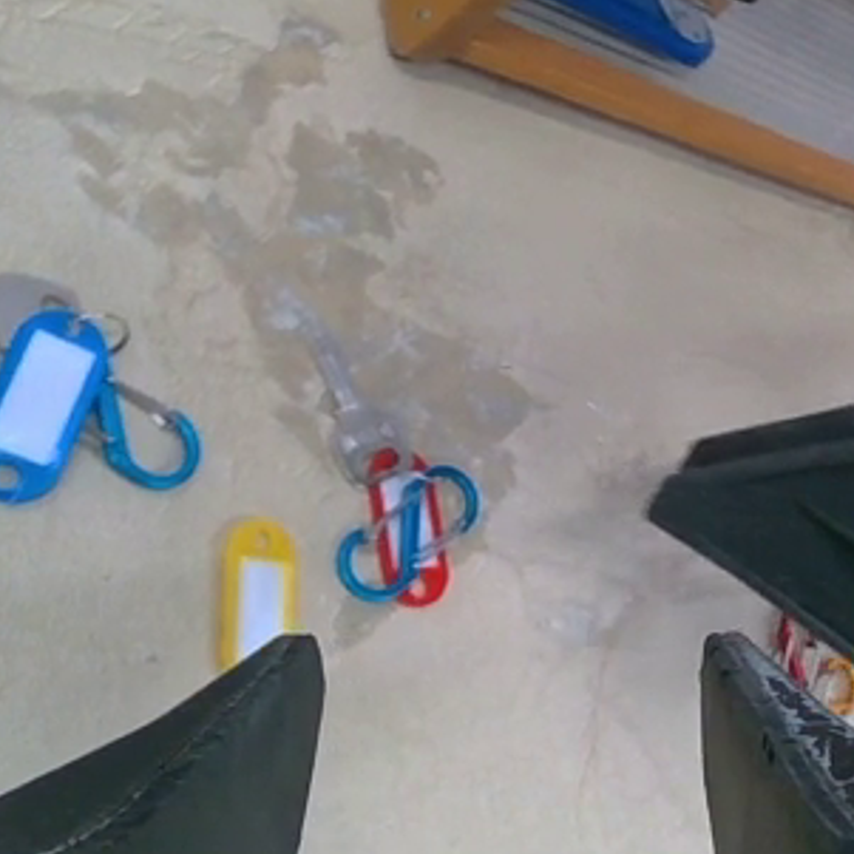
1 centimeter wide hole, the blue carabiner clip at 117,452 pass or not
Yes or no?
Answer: no
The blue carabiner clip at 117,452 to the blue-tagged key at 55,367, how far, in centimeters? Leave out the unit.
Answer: 2.5
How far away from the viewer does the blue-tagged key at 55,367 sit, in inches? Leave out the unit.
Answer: 10.4
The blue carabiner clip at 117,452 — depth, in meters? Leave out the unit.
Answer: 0.275
